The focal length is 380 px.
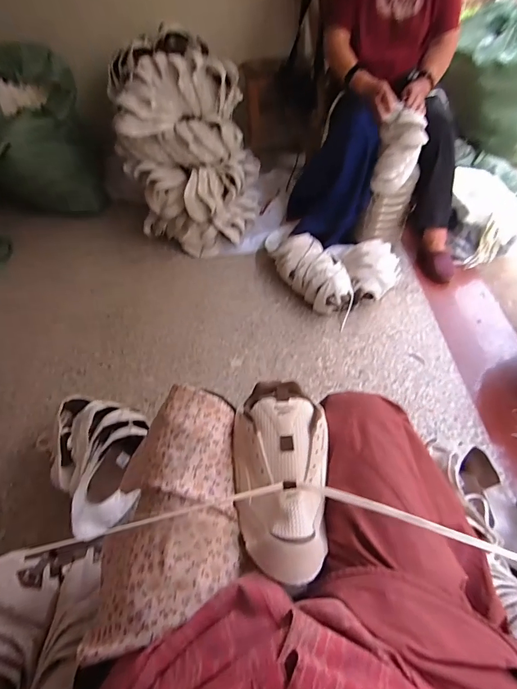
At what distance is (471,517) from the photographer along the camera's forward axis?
708 millimetres

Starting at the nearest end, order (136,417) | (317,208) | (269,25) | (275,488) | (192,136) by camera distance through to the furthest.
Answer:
(275,488)
(136,417)
(192,136)
(317,208)
(269,25)

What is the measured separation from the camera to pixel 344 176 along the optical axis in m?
1.265

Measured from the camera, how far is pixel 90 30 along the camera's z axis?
1682 mm

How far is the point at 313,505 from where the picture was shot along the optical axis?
43.8 centimetres

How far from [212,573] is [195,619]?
0.044 metres

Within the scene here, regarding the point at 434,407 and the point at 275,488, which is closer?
the point at 275,488

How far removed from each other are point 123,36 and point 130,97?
0.890m

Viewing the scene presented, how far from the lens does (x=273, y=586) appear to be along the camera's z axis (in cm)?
37.4

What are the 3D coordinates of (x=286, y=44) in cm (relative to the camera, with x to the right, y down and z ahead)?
(13.6, -144.2, 182.5)

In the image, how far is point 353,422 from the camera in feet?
1.613

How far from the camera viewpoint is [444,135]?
117.0cm

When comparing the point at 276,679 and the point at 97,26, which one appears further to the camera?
the point at 97,26

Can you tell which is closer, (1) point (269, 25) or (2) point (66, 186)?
(2) point (66, 186)

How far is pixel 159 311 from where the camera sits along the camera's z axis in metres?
1.257

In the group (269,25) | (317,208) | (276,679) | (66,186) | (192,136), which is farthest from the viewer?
(269,25)

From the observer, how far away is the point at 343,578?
0.386m

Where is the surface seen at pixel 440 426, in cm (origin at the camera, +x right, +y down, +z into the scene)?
(45.6, 20.5, 94.9)

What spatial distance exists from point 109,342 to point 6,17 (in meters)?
1.500

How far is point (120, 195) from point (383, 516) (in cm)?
182.9

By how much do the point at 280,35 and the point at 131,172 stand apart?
3.638 ft

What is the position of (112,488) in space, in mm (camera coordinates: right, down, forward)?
(-325, 320, 846)

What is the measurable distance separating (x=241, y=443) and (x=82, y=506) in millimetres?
505
